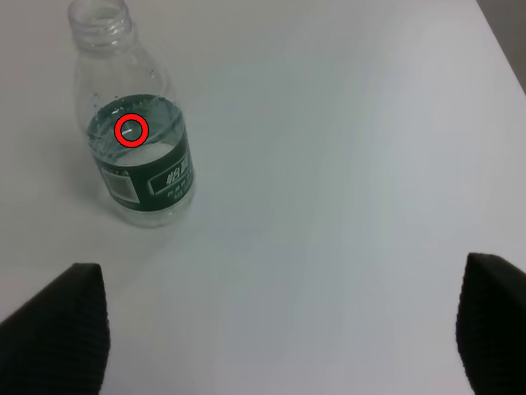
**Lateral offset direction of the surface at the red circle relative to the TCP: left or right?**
left

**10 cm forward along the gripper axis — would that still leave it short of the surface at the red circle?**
Yes.

